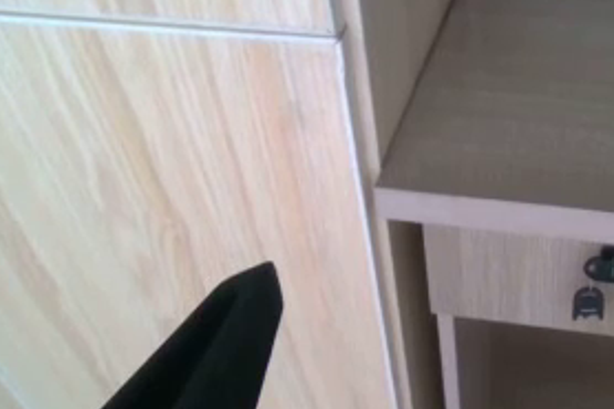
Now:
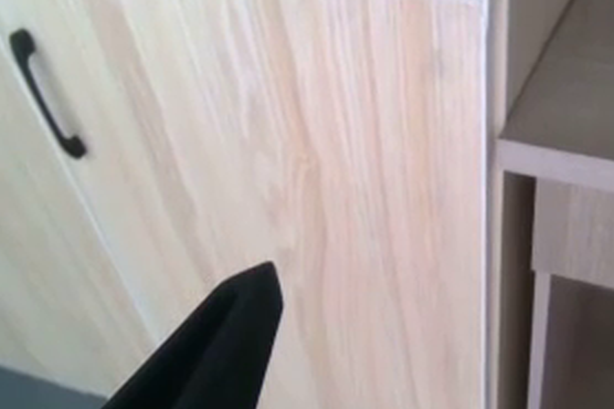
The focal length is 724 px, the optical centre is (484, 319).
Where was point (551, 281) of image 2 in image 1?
[453, 323]
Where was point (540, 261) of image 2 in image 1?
[439, 305]
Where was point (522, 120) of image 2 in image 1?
[399, 163]
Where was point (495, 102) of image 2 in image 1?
[367, 149]
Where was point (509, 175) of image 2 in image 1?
[392, 223]
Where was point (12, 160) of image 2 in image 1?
out of view
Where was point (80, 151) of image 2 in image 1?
out of view
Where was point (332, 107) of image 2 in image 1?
[189, 169]
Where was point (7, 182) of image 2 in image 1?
out of view
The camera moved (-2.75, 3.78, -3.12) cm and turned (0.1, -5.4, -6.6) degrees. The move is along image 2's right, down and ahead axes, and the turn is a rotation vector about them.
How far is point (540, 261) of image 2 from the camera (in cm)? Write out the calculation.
In image 1: (439, 305)
Lens distortion: small
With the camera's turn undone = (439, 305) rotated by (-0.1, 5.4, 6.6) degrees = (509, 305)
Disparity in y = 305 - 261 = 44 px
Pixels from centre = 305 - 319 = -14 px
Depth = (focal length × move down - pixels from centre × move ahead) / disparity = (724 × 3.78 - (-14) × (-3.12)) / 44 = (2736.72 - 43.68) / 44 = 2693.04 / 44 = 61.2 cm
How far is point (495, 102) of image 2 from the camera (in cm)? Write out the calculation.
In image 1: (367, 149)
Lens distortion: small
With the camera's turn undone = (367, 149) rotated by (-0.1, 5.4, 6.6) degrees = (456, 144)
Disparity in y = 144 - 102 = 42 px
Pixels from centre = 144 - 319 = -175 px
Depth = (focal length × move down - pixels from centre × move ahead) / disparity = (724 × 3.78 - (-175) × (-3.12)) / 42 = (2736.72 - 546) / 42 = 2190.72 / 42 = 52.2 cm
